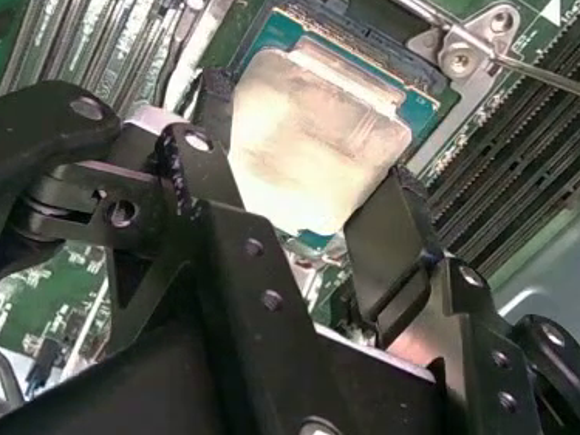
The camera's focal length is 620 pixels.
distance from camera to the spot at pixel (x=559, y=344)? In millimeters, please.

about 114 millimeters

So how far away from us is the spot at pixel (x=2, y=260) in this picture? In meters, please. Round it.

about 0.09 meters

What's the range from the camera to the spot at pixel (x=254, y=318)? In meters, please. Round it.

about 0.07 meters

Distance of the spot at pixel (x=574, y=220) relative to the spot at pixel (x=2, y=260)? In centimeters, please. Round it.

about 17 centimeters

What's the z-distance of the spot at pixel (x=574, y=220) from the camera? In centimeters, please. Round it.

about 19 centimeters

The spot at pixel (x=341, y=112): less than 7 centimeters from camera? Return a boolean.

false

